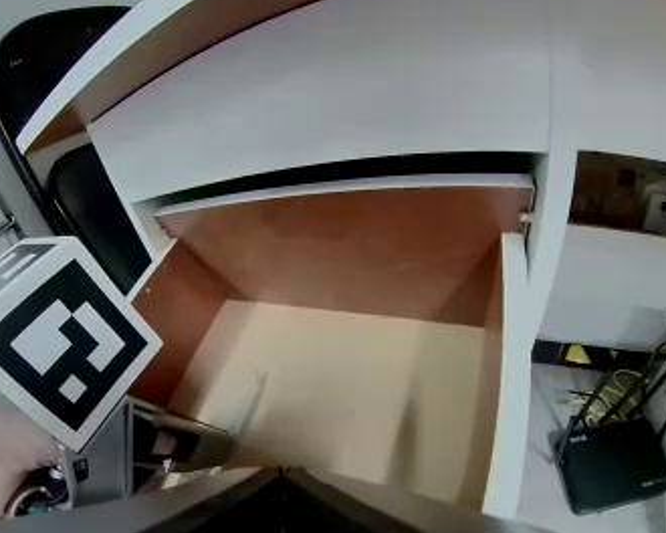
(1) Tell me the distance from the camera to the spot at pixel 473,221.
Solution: approx. 0.171 meters
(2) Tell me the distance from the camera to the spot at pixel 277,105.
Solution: approx. 0.153 meters
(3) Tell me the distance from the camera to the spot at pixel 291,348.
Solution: approx. 0.271 meters
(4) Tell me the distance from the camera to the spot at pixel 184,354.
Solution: approx. 0.286 meters
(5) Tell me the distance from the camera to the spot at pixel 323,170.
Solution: approx. 0.197 meters
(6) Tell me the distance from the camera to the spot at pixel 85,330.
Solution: approx. 0.096 meters
